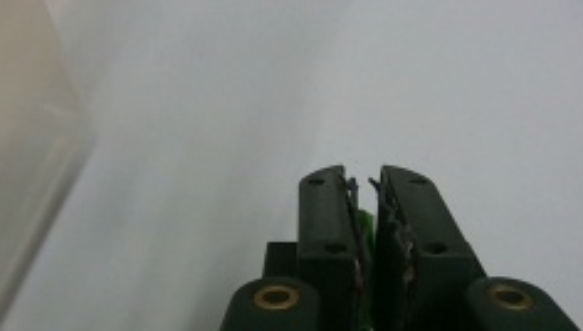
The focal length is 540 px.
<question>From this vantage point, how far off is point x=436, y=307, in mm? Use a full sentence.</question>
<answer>In this image, the depth of point x=436, y=307 is roughly 78 mm.</answer>
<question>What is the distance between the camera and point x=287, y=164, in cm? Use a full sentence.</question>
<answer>The camera is separated from point x=287, y=164 by 17.3 cm.</answer>
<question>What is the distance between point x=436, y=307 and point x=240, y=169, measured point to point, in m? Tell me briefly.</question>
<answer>Straight-line distance, point x=436, y=307 to point x=240, y=169: 0.104 m.</answer>
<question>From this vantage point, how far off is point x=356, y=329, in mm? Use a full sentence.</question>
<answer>In this image, the depth of point x=356, y=329 is roughly 81 mm.</answer>
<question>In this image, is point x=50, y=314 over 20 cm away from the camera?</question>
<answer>No.</answer>
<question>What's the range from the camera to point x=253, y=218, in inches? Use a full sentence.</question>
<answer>The distance from the camera to point x=253, y=218 is 6.4 in.</answer>
